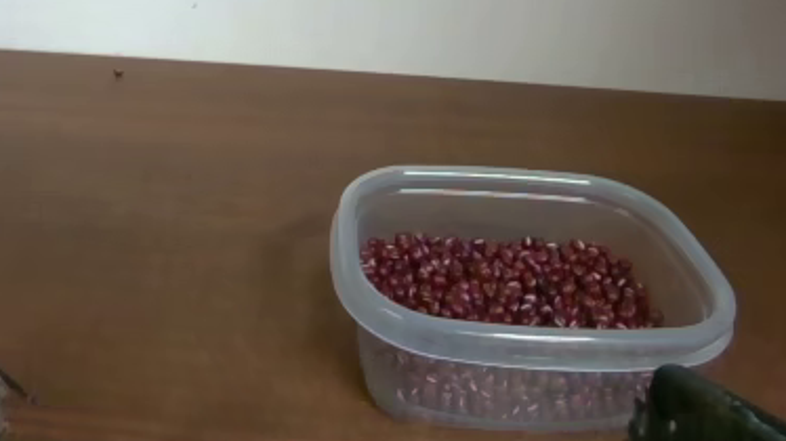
the bowl near <467, 374>, width
Answer:
15.6 cm
